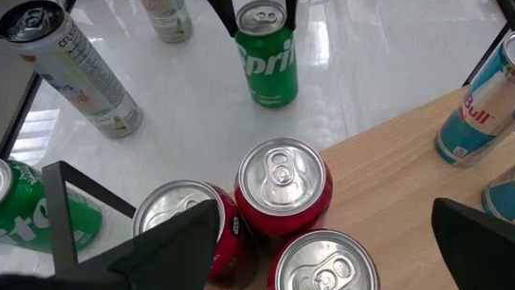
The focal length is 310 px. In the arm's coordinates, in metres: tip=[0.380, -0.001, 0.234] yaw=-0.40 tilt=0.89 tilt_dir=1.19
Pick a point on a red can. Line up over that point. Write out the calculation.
Red can: at (322, 281)
Going straight down, the gripper lands at: (320, 266)
Error right in the picture: about 0.001 m
Error up in the picture: about -0.008 m
Picture right, in the arm's axes = (cos(yaw), sin(yaw)) = (cos(-0.40), sin(-0.40)) = (0.921, -0.389)
Picture up, in the arm's axes = (-sin(yaw), cos(yaw)) = (0.389, 0.921)
Move = error right * picture right + error up * picture up = 0.001 * (0.921, -0.389) + (-0.008) * (0.389, 0.921) = (-0.002, -0.008) m
Goal = tip + move = (0.380, -0.001) + (-0.002, -0.008) = (0.378, -0.009) m
Length of the move = sqrt((-0.002)^2 + (-0.008)^2) = 0.008 m
Lined up to begin with (within 0.02 m)? 0.008 < 0.02, so yes
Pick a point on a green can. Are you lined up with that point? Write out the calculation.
Green can: at (264, 37)
Going straight down, the gripper lands at: (320, 266)
Error right in the picture: about -0.048 m
Error up in the picture: about 0.226 m
Picture right, in the arm's axes = (cos(yaw), sin(yaw)) = (cos(-0.40), sin(-0.40)) = (0.921, -0.389)
Picture up, in the arm's axes = (-sin(yaw), cos(yaw)) = (0.389, 0.921)
Move = error right * picture right + error up * picture up = -0.048 * (0.921, -0.389) + 0.226 * (0.389, 0.921) = (0.044, 0.227) m
Goal = tip + move = (0.380, -0.001) + (0.044, 0.227) = (0.424, 0.226) m
Length of the move = sqrt(0.044^2 + 0.227^2) = 0.231 m
Lined up (within 0.02 m)? 0.231 >= 0.02, so no
